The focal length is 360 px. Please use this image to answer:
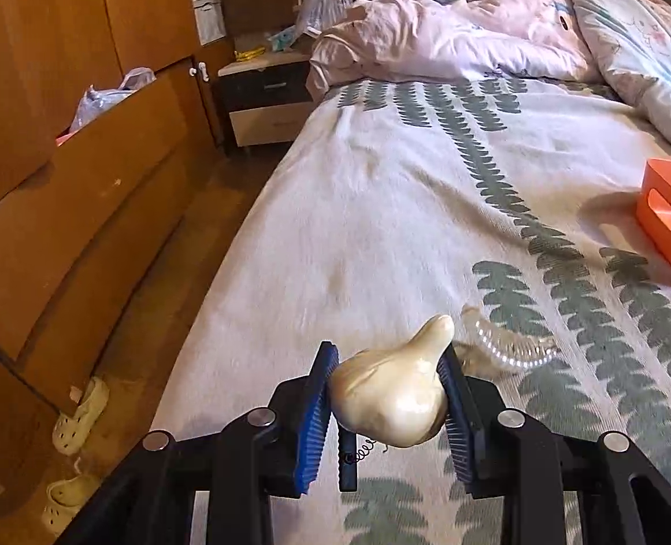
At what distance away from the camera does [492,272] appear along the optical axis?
0.284m

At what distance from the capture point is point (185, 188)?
3.590 ft

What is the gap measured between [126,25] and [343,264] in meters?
1.127

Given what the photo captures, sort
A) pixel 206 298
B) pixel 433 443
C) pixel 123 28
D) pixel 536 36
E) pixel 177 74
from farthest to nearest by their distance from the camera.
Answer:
pixel 177 74
pixel 123 28
pixel 536 36
pixel 206 298
pixel 433 443

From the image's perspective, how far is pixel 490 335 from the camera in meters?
0.181

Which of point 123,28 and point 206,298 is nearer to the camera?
point 206,298

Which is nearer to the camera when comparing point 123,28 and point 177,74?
point 123,28

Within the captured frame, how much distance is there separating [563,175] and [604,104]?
14.31 inches

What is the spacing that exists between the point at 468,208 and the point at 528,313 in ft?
0.433

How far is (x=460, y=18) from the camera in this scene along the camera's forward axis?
2.112ft

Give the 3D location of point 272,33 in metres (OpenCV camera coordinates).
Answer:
(-0.324, -1.081, 1.358)

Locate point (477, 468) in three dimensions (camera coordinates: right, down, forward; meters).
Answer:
(0.027, 0.040, 0.061)

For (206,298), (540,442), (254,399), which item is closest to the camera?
(540,442)

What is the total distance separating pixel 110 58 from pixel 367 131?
0.897 meters

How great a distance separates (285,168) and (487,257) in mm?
328

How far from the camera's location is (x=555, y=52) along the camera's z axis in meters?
0.620

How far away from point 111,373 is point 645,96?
1.417 meters

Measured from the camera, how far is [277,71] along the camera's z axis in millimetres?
1209

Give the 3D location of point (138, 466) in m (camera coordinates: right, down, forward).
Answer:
(-0.042, 0.040, 0.058)

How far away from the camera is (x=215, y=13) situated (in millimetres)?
1277

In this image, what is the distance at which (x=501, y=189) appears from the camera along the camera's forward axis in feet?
1.219

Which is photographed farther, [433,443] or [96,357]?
[96,357]

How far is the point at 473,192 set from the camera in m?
0.365
